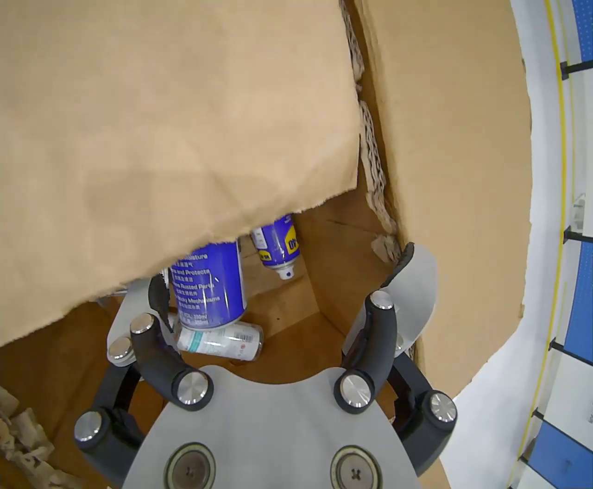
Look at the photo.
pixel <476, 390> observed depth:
77 inches
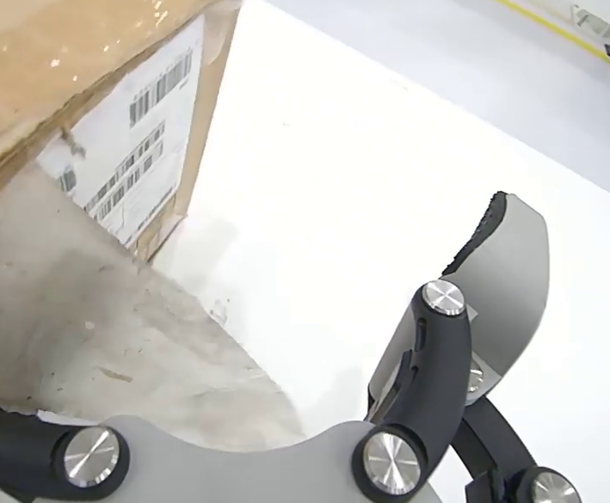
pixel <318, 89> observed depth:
14 inches
